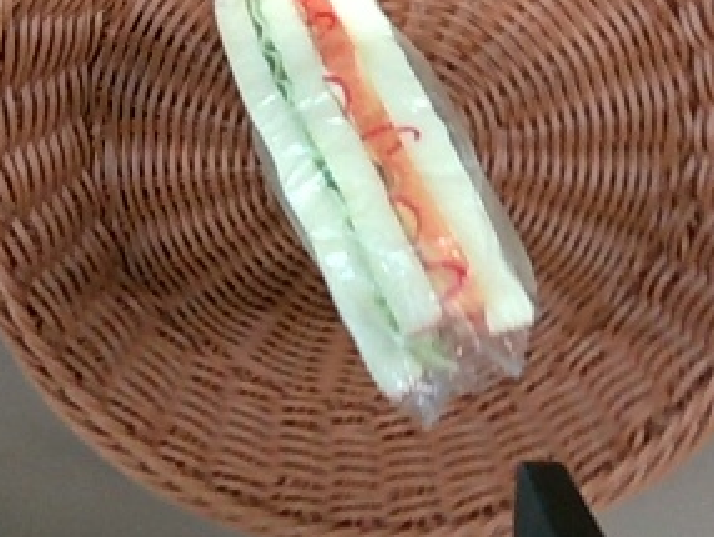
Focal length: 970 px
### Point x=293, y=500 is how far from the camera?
about 36.8 cm

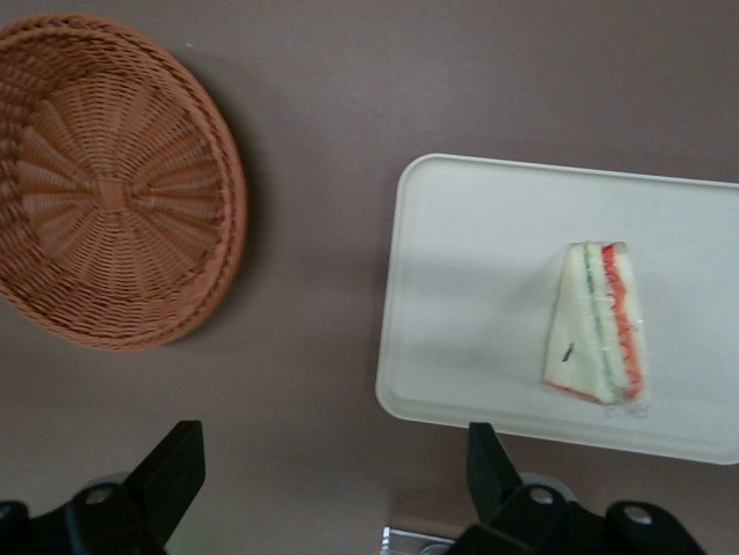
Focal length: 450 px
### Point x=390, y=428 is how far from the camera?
about 48.0 cm

